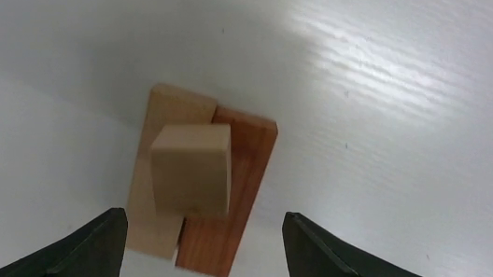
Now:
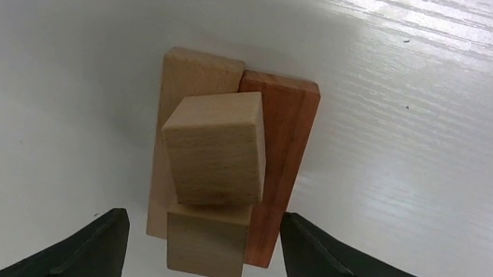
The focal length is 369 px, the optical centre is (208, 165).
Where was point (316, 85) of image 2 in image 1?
[275, 123]
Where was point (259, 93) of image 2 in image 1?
[228, 126]
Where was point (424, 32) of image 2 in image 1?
[359, 88]
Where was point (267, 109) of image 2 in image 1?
[234, 140]
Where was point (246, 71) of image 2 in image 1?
[218, 107]
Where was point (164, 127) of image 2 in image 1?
[151, 148]
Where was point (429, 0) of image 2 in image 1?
[362, 65]
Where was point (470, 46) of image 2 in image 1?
[392, 102]
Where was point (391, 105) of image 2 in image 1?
[333, 144]
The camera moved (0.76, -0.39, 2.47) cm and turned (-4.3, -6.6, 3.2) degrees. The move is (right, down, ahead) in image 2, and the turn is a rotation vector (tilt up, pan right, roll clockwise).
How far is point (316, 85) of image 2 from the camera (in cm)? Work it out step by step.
Match in image 1: (275, 123)
Lens distortion: small
With the camera's turn undone = (275, 123) rotated by (4.3, 6.6, -3.2) degrees = (318, 88)
Parallax in y = 88 - 85 = 3 px, too small to triangulate
Estimated depth: about 14.0 cm
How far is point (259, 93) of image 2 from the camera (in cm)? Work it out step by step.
Match in image 1: (228, 126)
Lens distortion: small
With the camera's turn undone = (228, 126) rotated by (4.3, 6.6, -3.2) degrees = (268, 95)
Parallax in x = 268 - 259 = 9 px, too small to triangulate
Estimated depth: about 13.1 cm
